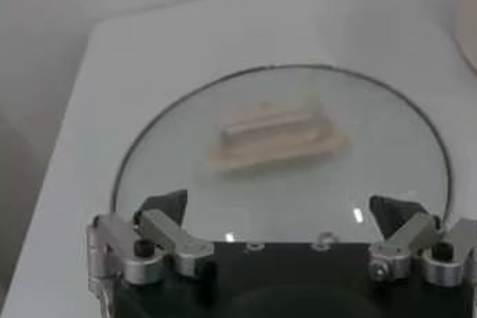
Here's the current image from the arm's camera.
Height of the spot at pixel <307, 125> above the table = 49 mm.
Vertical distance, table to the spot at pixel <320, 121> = 46 mm.
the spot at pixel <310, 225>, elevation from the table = 0 mm.
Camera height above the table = 299 mm.
